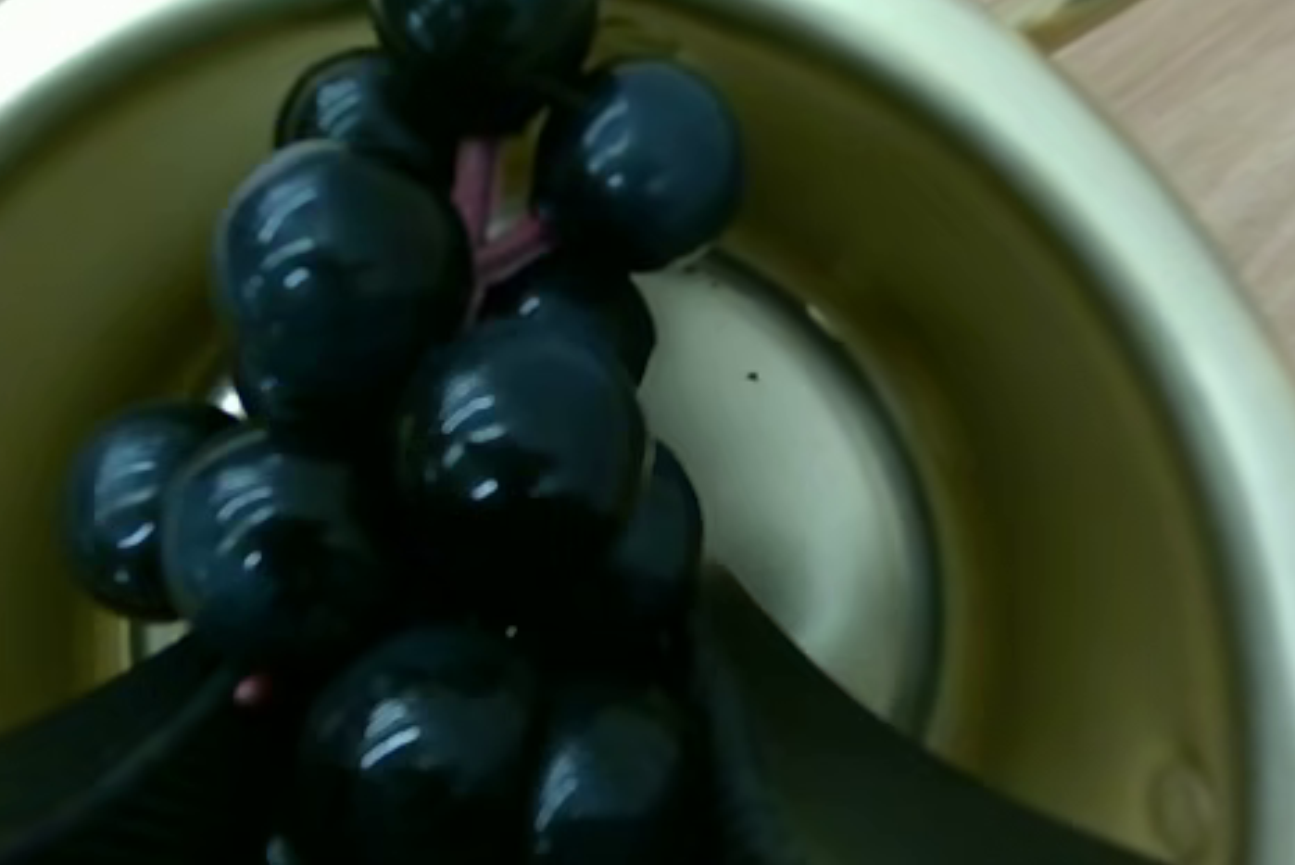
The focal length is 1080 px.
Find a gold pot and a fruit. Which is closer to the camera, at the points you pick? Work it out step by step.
Gold pot: at (996, 435), depth ≈ 13.6 cm
Fruit: at (137, 451), depth ≈ 9.6 cm
Compare the depths: 9.6 < 13.6
Answer: fruit
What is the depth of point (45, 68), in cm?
10.6
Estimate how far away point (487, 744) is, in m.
0.081
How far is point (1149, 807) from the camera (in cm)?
10.7
